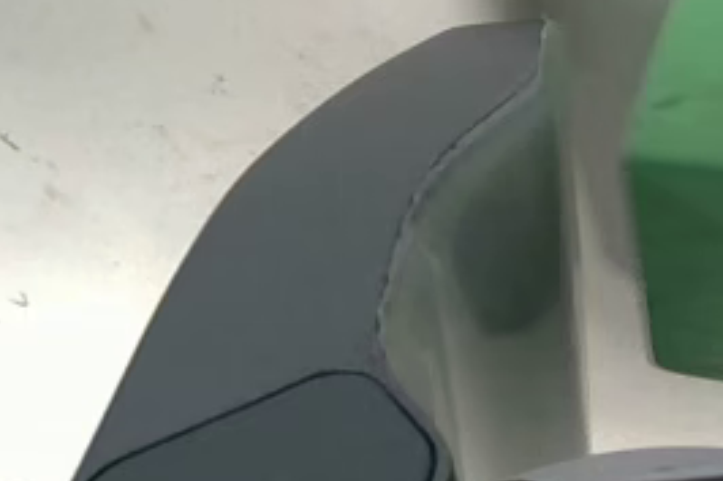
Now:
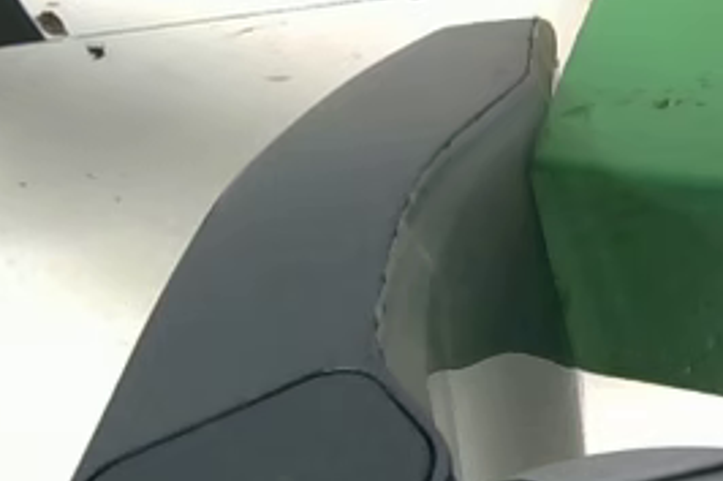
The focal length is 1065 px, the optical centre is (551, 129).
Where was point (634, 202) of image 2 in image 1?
moved
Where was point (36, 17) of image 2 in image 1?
out of view
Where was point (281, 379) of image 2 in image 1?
on the gripper
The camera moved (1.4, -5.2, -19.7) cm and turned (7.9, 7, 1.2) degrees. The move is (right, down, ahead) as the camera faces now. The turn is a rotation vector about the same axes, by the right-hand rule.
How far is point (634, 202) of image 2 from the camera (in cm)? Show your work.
Same point in image 1: it moved, so can't triangulate
Estimated depth ≈ 10.2 cm
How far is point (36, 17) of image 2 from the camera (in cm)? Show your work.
Same point in image 1: out of view, so can't triangulate
Estimated depth ≈ 30.0 cm
